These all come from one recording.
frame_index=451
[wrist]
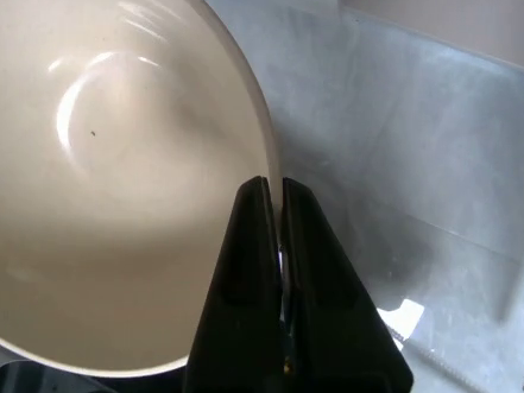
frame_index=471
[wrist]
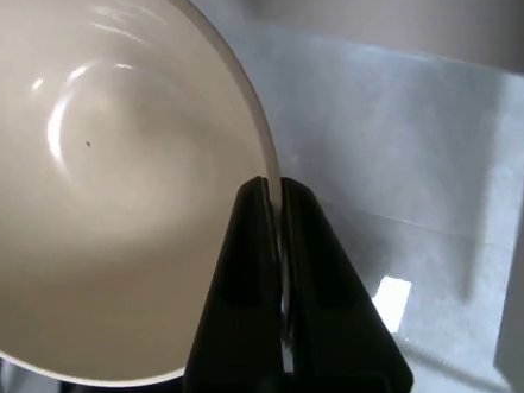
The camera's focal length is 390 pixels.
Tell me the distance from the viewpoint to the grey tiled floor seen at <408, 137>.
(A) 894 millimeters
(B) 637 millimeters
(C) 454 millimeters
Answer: (B)
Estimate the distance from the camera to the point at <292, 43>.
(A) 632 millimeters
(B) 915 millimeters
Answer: (A)
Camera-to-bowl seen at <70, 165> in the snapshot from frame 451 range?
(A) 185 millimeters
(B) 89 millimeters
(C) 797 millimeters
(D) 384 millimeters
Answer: (A)
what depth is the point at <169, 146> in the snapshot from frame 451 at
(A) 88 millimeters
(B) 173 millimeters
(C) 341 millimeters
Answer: (B)
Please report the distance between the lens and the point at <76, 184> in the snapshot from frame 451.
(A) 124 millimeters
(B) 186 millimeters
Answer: (B)
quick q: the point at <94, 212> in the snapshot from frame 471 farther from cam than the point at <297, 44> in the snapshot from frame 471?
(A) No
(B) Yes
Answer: (A)
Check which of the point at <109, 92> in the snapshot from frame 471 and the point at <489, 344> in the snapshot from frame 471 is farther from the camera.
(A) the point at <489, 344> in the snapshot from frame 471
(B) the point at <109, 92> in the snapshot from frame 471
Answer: (A)
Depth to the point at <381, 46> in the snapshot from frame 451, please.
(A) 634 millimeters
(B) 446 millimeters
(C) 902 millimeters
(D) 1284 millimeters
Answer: (A)
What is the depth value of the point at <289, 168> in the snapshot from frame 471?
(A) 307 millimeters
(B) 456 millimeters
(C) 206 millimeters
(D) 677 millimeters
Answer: (D)
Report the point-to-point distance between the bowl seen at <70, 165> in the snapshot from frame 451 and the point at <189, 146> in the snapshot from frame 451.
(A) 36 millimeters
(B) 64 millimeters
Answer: (B)
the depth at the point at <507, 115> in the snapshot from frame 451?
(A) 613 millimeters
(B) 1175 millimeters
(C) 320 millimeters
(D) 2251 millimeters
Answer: (A)
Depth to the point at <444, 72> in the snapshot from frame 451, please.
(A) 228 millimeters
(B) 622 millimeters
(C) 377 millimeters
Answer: (B)
